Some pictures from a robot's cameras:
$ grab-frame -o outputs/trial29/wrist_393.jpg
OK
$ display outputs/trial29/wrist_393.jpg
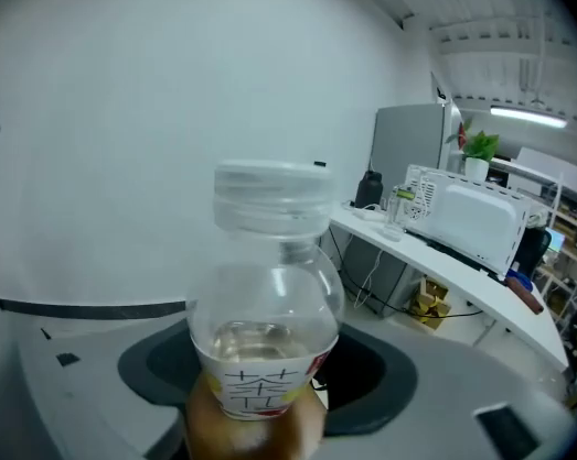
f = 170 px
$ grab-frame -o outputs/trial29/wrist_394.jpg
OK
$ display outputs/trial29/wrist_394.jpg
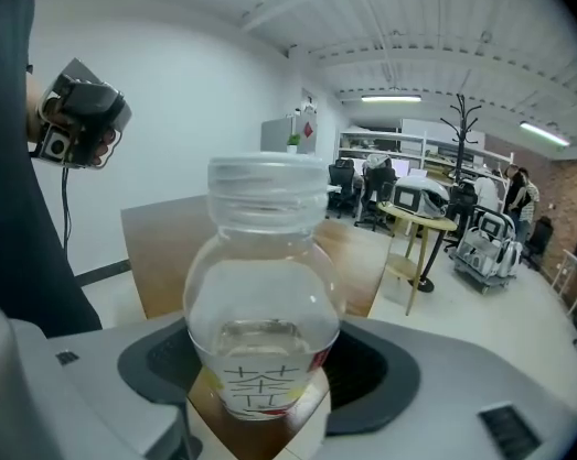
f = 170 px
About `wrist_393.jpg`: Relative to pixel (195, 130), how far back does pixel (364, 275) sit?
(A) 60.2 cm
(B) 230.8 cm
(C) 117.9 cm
A

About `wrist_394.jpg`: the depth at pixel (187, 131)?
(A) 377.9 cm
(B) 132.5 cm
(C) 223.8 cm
B

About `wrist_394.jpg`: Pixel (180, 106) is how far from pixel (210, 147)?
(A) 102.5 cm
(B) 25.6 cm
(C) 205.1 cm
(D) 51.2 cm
D

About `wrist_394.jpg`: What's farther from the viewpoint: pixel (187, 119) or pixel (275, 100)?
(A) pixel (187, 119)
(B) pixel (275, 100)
B

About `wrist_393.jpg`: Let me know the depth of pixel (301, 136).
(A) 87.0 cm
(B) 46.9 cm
A

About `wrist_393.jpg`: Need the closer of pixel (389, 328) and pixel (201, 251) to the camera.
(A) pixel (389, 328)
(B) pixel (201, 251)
B

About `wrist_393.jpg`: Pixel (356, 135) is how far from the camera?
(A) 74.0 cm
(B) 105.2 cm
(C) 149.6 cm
B

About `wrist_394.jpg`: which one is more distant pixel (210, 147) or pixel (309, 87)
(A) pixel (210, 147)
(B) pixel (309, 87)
B

